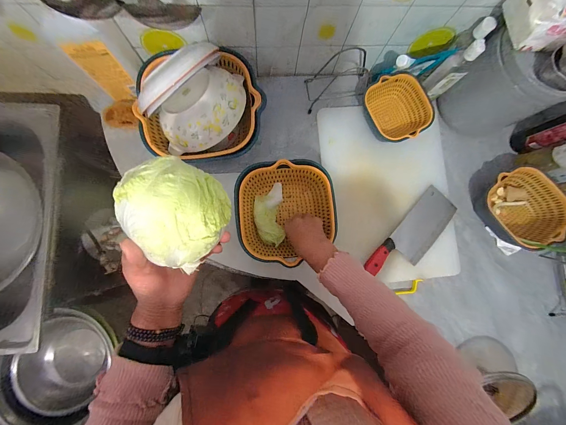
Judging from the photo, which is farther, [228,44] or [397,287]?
[397,287]

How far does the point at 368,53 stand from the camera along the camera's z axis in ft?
1.906

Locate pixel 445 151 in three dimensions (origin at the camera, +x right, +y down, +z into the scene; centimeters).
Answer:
(41.8, -15.8, 64.4)

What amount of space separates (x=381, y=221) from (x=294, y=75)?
1.414 feet

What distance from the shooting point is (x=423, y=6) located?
471 mm

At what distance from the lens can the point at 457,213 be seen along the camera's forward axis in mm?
623

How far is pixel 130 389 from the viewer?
0.291 m

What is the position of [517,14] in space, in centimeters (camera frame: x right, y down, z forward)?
(40.4, -34.0, 43.0)

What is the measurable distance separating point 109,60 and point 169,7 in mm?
242

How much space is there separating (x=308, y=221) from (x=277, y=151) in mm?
218

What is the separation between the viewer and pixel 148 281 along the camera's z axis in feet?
0.970

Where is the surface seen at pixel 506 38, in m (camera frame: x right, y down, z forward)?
(0.413, -0.321, 0.462)

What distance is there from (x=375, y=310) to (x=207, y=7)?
0.581 m

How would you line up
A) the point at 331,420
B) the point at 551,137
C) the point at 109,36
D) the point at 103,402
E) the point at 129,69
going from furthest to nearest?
the point at 551,137
the point at 129,69
the point at 109,36
the point at 103,402
the point at 331,420

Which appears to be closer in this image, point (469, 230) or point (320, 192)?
point (320, 192)

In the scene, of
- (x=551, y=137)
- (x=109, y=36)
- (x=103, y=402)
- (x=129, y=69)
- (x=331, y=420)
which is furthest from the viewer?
(x=551, y=137)

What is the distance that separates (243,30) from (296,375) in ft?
1.962

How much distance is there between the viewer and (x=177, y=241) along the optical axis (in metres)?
0.242

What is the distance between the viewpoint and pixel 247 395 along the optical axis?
22.9 cm

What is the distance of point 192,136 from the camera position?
494 millimetres

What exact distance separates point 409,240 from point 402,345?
344mm

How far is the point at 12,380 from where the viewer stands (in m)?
0.746
